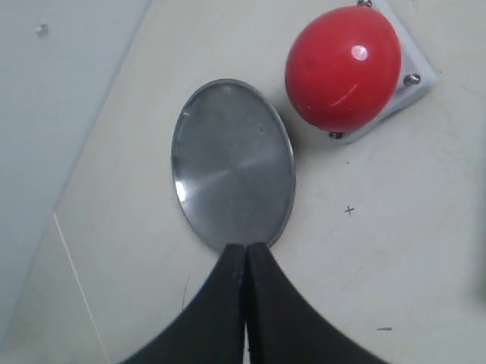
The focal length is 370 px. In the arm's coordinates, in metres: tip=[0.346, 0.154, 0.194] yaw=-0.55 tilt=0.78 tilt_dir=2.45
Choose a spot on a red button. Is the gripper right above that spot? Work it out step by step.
Red button: at (343, 68)
Where the gripper would land: (449, 165)
Gap right in the image ≈ -0.056 m
Gap up in the image ≈ 0.066 m
Image right, in the arm's axes = (cos(yaw), sin(yaw)) = (cos(-0.55), sin(-0.55)) = (0.853, -0.523)
Image up, in the arm's axes = (-sin(yaw), cos(yaw)) = (0.523, 0.853)
Move = gap right × image right + gap up × image up = -0.056 × (0.853, -0.523) + 0.066 × (0.523, 0.853) = (-0.013, 0.086) m
New position = tip + move = (0.346, 0.154) + (-0.013, 0.086) = (0.333, 0.240) m
Distance to move = √((-0.013)² + 0.086²) = 0.087 m
Lined up (within 0.02 m)? 0.087 ≥ 0.02, so no
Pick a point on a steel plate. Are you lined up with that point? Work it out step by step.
Steel plate: at (231, 162)
Where the gripper would land: (449, 165)
Gap right in the image ≈ -0.225 m
Gap up in the image ≈ -0.042 m
Image right, in the arm's axes = (cos(yaw), sin(yaw)) = (cos(-0.55), sin(-0.55)) = (0.853, -0.523)
Image up, in the arm's axes = (-sin(yaw), cos(yaw)) = (0.523, 0.853)
Move = gap right × image right + gap up × image up = -0.225 × (0.853, -0.523) + (-0.042) × (0.523, 0.853) = (-0.214, 0.082) m
New position = tip + move = (0.346, 0.154) + (-0.214, 0.082) = (0.132, 0.236) m
Distance to move = √((-0.214)² + 0.082²) = 0.229 m
Lined up (within 0.02 m)? 0.229 ≥ 0.02, so no
